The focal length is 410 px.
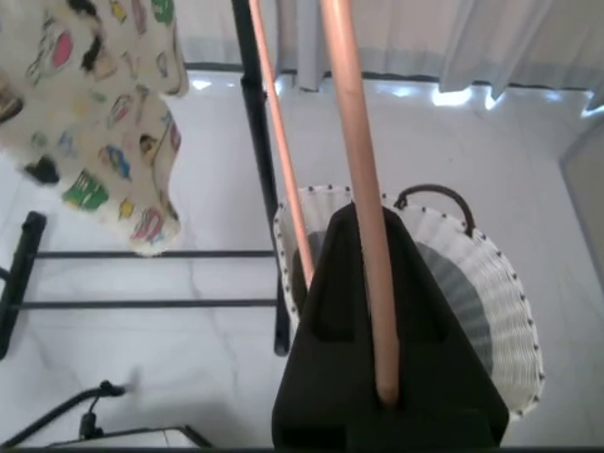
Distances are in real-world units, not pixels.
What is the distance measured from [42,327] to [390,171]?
1073 millimetres

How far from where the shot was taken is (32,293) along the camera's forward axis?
112.4 cm

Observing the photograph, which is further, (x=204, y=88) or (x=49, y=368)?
(x=204, y=88)

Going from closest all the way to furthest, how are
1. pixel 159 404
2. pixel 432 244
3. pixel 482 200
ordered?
pixel 432 244
pixel 159 404
pixel 482 200

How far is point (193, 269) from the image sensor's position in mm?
1151

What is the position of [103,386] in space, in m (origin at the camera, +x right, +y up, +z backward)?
(-0.483, -0.392, -1.014)

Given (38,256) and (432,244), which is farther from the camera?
(38,256)

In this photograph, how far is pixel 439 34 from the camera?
127.5 centimetres

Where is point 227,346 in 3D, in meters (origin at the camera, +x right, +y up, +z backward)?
(-0.193, -0.310, -1.061)

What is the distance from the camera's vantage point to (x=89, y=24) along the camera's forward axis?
39.8 cm

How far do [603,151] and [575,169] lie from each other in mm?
114

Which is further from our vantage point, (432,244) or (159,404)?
(159,404)

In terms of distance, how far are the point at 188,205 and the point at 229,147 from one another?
234 mm

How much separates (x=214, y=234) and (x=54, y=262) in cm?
44.1

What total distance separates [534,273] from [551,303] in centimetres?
9.6

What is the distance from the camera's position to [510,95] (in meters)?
1.42

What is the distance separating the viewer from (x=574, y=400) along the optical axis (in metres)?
0.99

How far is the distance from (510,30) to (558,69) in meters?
0.30

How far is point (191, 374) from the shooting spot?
103.4cm

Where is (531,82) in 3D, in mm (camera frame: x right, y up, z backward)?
(830, 522, -1406)

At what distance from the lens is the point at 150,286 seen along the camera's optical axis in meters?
1.13

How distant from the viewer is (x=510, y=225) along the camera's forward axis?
121.0 centimetres

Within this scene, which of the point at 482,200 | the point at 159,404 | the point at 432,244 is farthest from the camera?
the point at 482,200
